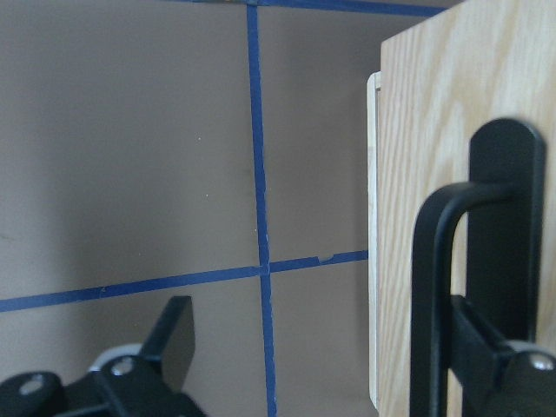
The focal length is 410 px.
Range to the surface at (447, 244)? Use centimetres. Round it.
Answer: About 14 centimetres.
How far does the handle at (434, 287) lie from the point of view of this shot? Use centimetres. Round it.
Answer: The camera is 14 centimetres from the handle at (434, 287).
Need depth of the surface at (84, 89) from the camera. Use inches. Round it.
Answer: It's about 12 inches away.
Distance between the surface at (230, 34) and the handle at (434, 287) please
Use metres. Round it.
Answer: About 0.29 metres apart.
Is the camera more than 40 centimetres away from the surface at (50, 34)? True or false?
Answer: false
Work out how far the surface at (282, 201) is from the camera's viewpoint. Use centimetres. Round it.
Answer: The depth is 38 centimetres.
